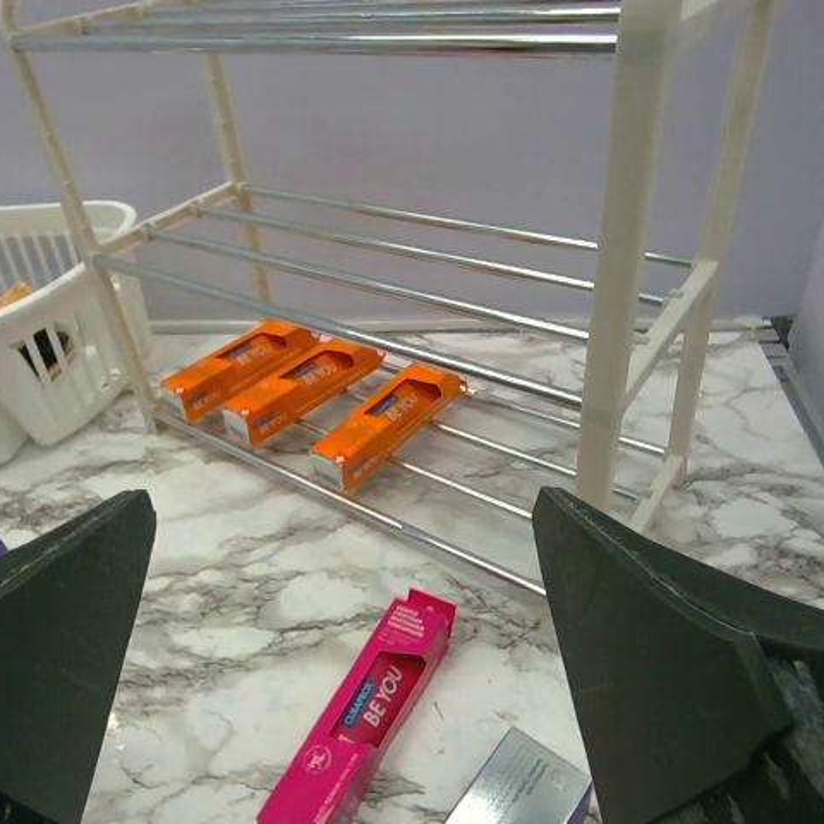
Operator: Do I correct left or right to get aligned with the orange carton @ (371, 433)?
a. right
b. left
Robot: a
Operator: How far is the pink carton @ (325, 780) from the end effector fingertips?
a. 0.271 m
b. 0.143 m
Robot: a
Operator: How far forward must the end effector still travel before its fingertips come level with the orange carton @ (371, 433)?
a. 0.098 m
b. 0.158 m
c. 0.061 m
d. 0.255 m
Robot: d
